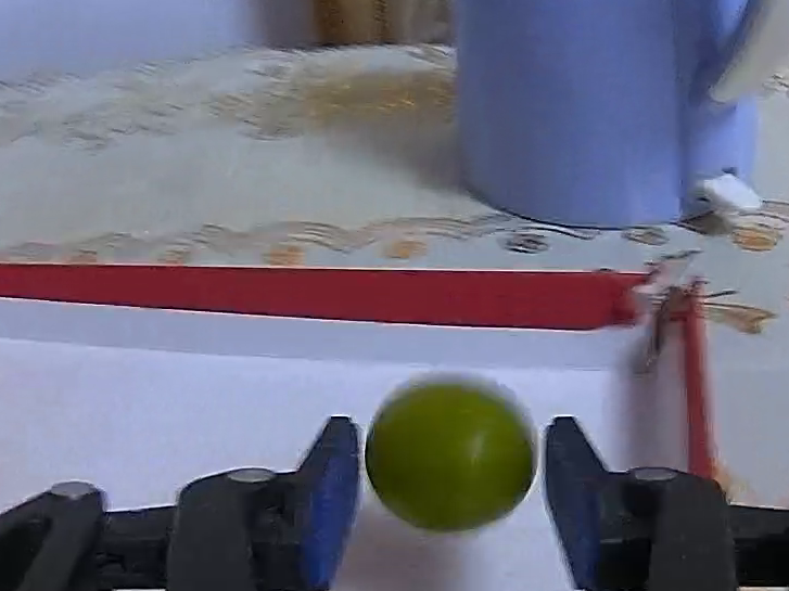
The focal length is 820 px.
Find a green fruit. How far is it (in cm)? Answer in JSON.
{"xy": [446, 452], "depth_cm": 12.8}
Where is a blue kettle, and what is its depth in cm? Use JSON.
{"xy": [621, 2], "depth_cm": 30.2}
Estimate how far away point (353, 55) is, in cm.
60.3
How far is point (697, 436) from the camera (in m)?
0.19
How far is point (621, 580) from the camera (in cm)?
9.4
